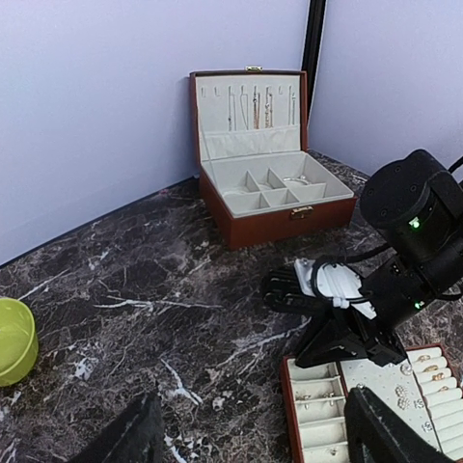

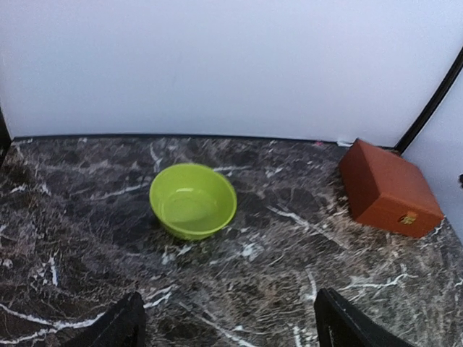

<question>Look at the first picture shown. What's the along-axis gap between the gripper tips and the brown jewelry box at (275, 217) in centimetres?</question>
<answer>40.5 cm</answer>
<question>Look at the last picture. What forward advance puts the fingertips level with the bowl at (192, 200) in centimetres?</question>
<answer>25.3 cm</answer>
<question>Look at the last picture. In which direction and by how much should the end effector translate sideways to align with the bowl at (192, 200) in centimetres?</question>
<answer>Left 5.2 cm</answer>
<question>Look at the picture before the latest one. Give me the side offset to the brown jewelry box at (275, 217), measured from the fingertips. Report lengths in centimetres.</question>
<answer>Right 3.7 cm</answer>
